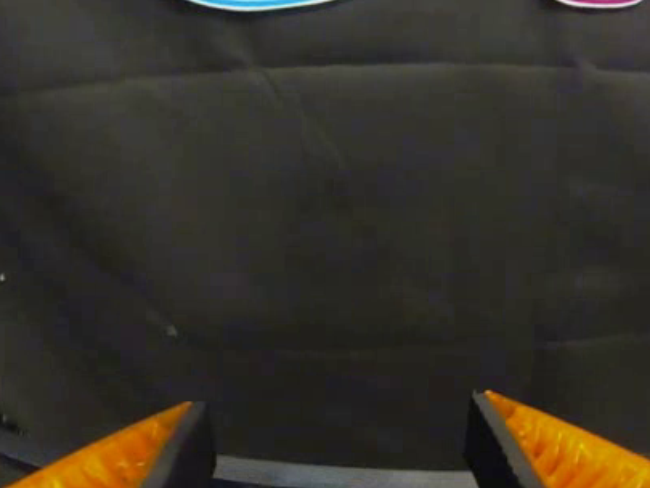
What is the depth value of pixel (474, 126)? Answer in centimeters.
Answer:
48.3
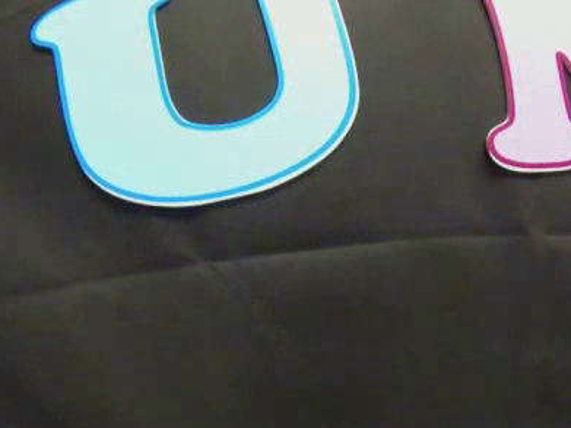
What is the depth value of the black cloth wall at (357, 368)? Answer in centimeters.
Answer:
44.5
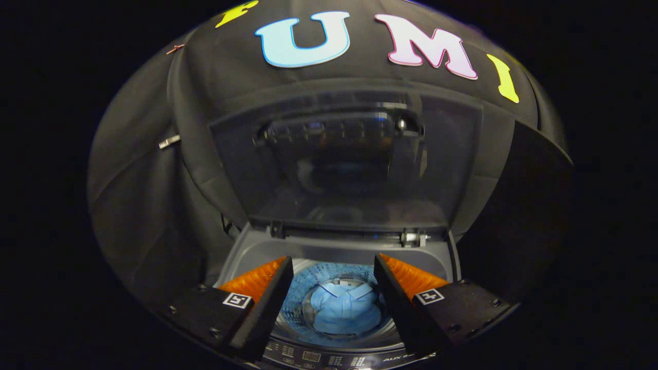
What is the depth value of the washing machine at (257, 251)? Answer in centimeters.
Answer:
26.1
